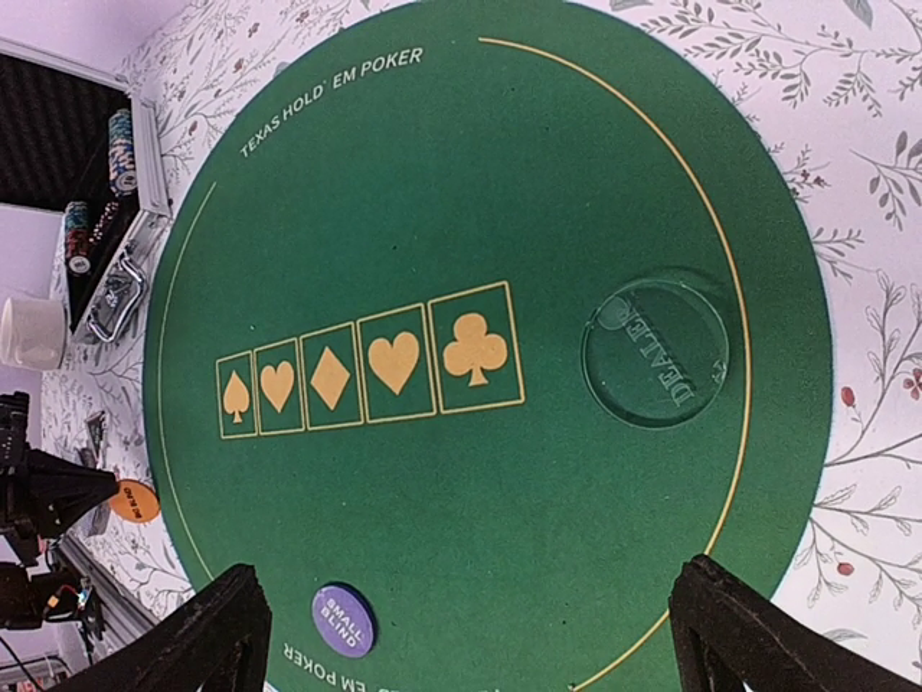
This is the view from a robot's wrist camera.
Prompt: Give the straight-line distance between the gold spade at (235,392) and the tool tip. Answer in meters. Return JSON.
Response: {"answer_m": 0.265}

